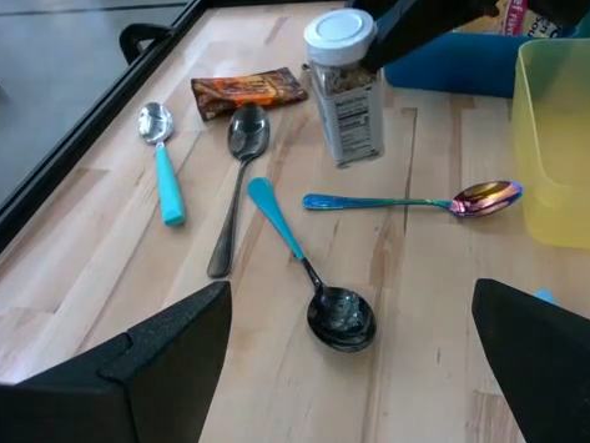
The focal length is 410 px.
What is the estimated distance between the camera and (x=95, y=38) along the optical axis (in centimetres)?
305.6

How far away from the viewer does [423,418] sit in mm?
228

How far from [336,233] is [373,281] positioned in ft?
0.178

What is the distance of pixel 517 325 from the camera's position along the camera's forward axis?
83mm

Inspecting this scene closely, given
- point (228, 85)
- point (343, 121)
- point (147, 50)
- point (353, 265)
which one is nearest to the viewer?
point (343, 121)

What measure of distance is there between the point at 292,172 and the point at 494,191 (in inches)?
7.01

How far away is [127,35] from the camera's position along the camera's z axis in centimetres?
59.3

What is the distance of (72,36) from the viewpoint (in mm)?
3137

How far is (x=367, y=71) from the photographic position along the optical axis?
0.849 feet

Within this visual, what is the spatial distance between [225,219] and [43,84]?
296.0 cm

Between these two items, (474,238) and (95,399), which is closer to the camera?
(95,399)

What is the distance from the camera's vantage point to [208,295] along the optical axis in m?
0.096

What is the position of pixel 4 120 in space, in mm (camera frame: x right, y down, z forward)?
(-1725, -601, 2483)

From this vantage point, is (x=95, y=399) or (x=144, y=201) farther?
(x=144, y=201)

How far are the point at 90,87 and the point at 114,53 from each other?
17.14 inches

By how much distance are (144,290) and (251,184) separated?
0.131 meters

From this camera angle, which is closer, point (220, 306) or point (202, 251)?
point (220, 306)

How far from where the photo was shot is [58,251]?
371 millimetres

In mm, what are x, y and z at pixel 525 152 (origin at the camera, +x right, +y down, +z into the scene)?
(179, -53, 302)

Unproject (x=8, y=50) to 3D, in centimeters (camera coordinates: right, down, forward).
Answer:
(-217.4, -129.7, 317.3)

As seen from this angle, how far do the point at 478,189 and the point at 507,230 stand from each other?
39 millimetres

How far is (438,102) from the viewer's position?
41.9 cm

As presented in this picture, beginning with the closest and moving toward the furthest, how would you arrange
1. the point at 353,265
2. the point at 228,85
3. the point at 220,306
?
the point at 220,306 < the point at 353,265 < the point at 228,85
